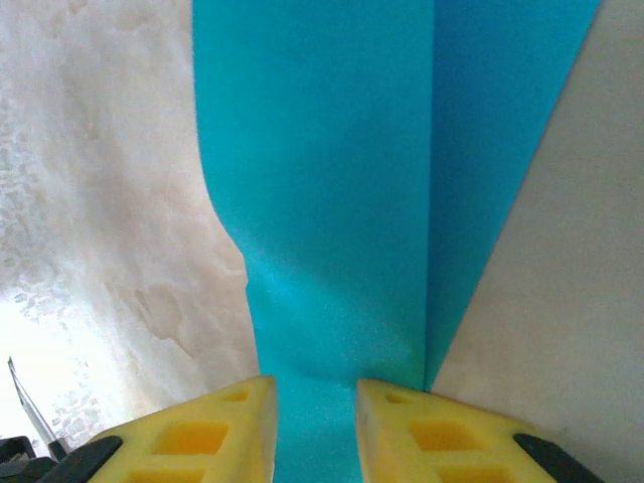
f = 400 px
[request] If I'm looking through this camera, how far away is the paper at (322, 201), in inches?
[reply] 3.2 inches
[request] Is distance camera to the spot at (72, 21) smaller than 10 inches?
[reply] yes
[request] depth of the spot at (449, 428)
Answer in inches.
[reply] 2.8 inches
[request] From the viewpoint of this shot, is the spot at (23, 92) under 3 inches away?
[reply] no
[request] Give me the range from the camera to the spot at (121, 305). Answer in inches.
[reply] 7.5 inches
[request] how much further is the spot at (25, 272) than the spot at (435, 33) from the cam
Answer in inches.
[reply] 10.7 inches
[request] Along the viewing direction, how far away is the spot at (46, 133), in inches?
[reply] 7.8 inches
